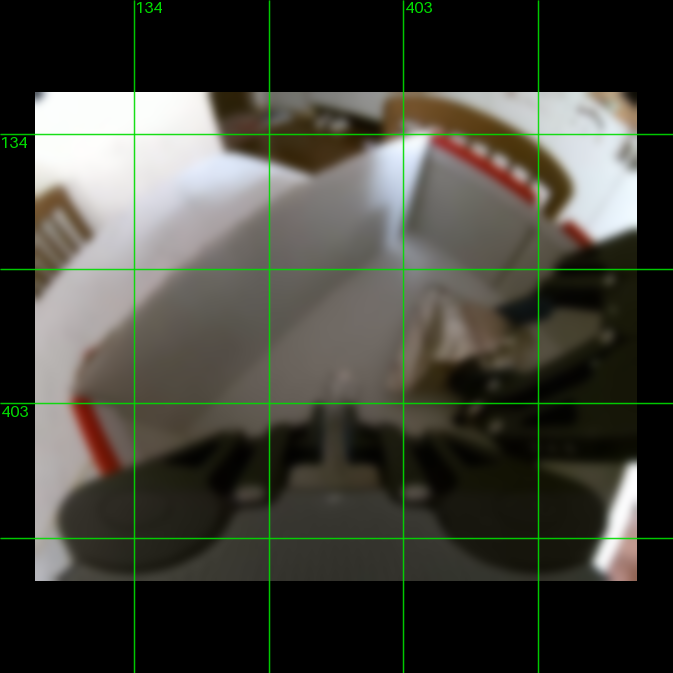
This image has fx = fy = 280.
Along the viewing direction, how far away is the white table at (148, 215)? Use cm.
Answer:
28.0 centimetres
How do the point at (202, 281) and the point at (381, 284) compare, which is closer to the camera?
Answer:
the point at (202, 281)
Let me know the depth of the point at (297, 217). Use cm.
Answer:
13.5 centimetres
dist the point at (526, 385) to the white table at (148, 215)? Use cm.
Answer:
41.2 centimetres
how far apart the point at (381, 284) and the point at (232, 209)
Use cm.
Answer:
19.1 centimetres
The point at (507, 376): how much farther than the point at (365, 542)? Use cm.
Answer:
6.4 centimetres
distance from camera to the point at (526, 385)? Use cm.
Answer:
9.1 centimetres
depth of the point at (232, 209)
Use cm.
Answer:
27.5 centimetres
